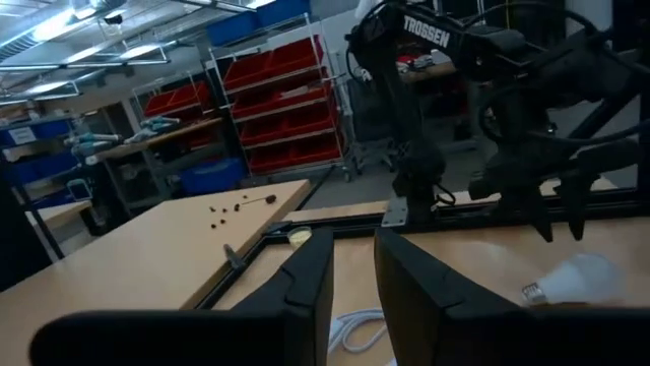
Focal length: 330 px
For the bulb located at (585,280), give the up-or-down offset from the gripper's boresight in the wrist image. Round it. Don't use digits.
Eighteen centimetres down
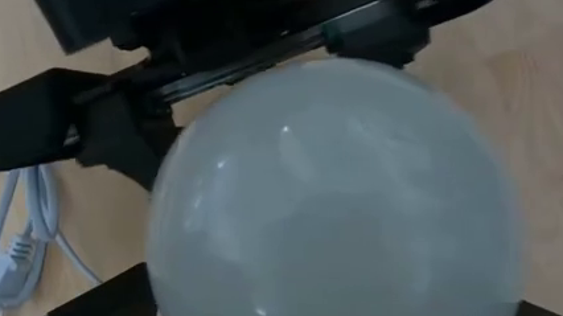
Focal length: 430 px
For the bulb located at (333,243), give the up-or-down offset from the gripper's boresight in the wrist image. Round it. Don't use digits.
Three centimetres up
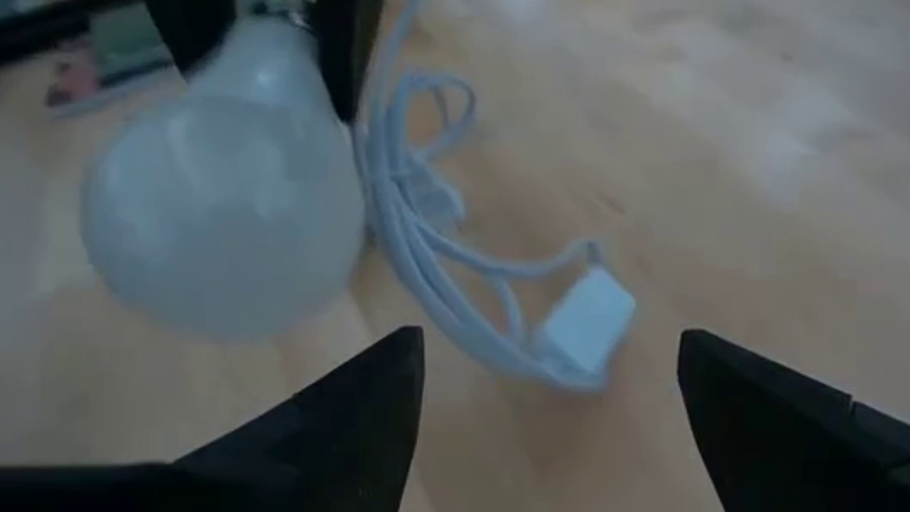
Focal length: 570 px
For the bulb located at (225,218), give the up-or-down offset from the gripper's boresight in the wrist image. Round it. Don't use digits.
Two centimetres up
